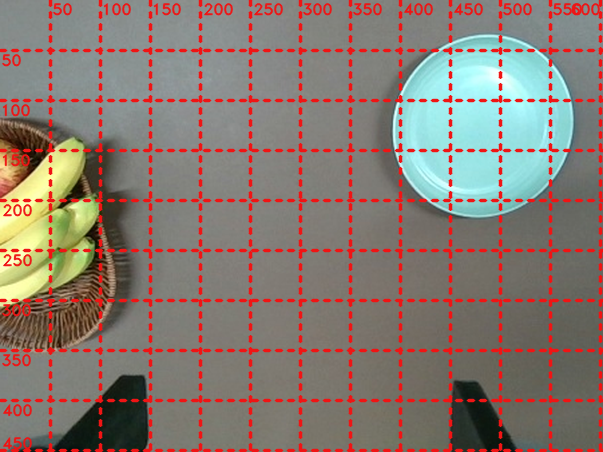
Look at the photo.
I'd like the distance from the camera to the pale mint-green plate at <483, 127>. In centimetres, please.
57.4
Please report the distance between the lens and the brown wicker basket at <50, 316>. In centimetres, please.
65.4
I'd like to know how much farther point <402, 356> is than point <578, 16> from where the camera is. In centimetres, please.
10.5
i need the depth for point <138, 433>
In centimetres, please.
15.1
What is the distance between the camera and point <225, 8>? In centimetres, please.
56.7
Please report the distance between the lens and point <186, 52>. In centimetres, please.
58.1
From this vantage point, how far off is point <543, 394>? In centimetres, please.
64.8
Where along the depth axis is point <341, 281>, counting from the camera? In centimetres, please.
63.2
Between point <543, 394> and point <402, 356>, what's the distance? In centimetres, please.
18.9
